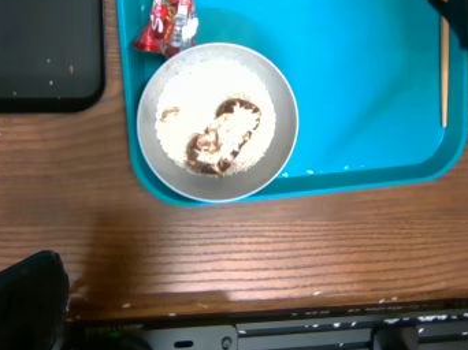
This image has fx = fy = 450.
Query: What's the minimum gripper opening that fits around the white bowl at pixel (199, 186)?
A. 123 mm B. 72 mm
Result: A
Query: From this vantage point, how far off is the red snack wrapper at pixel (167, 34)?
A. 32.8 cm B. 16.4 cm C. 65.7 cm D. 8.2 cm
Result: A
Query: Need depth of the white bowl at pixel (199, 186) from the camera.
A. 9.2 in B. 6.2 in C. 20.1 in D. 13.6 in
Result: D
